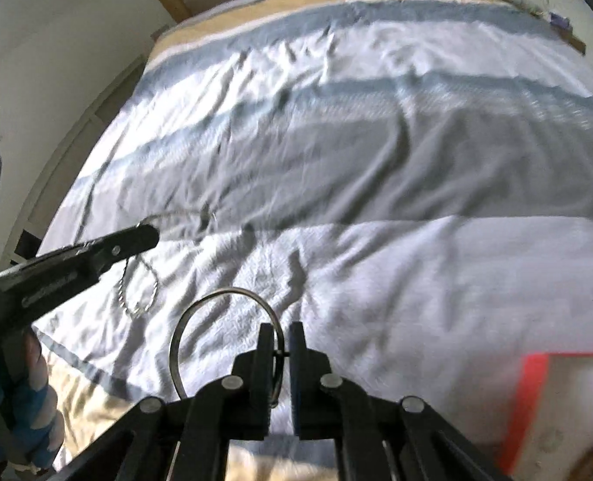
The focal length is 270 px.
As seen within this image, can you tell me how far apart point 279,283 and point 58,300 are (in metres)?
0.177

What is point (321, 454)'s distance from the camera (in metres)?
0.148

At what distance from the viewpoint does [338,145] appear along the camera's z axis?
0.286 meters

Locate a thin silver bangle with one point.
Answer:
(198, 310)

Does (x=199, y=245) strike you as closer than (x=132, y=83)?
Yes

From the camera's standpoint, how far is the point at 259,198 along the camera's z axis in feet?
0.937

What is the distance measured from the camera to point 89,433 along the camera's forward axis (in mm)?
209

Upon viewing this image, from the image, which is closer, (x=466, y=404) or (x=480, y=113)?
(x=466, y=404)

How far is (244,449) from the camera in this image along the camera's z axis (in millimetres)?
165

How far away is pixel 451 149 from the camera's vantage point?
23.4 cm

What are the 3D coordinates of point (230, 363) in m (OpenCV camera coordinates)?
(-0.056, 0.106, 0.206)

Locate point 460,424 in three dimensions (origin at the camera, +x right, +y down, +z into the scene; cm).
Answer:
(11.9, 12.6, 12.7)

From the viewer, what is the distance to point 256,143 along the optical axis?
0.336 metres

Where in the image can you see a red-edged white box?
[566,419]

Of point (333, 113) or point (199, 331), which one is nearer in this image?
point (199, 331)

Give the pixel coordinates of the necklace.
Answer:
[136,289]

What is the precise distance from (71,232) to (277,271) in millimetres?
555

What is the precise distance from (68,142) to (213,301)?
151.8 cm

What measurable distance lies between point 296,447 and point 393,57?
545 millimetres

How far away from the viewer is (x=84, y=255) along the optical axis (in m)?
0.096
